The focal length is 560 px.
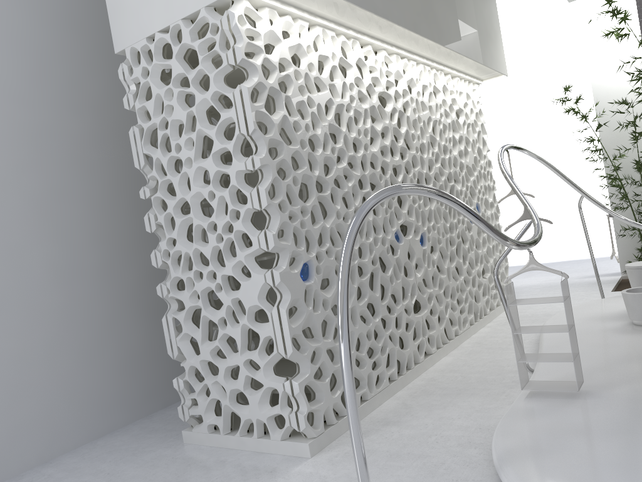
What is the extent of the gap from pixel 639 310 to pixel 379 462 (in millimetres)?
3015

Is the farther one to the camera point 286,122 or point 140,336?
point 140,336

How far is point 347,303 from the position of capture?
2.69 metres

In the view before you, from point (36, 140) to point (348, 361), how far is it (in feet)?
11.9

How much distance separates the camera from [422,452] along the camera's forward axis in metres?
3.50

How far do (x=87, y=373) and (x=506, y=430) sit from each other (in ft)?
11.7

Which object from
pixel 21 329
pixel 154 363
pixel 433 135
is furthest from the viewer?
pixel 433 135

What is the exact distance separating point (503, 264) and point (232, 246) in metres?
4.86

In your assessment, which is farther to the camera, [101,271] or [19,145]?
[101,271]

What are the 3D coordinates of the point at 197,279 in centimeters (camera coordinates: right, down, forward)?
(-92, 29, 415)

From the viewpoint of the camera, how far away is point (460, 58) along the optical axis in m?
6.43

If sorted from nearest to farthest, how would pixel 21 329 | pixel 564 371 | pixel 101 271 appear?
pixel 564 371 < pixel 21 329 < pixel 101 271

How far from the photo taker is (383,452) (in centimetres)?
360

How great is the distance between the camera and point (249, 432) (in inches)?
162

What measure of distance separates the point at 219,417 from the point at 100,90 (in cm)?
332

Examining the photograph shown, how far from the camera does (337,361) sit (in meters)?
4.14

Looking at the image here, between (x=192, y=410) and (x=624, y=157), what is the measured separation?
289 inches

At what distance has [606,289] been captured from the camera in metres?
7.75

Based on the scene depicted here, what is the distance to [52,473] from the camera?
13.9ft

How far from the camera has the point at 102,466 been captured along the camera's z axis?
4208 millimetres

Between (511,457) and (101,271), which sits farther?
(101,271)

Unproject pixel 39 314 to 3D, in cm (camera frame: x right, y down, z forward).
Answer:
(-234, 61, 462)

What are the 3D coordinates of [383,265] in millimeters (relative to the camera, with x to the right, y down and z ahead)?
(572, 221, 5096)
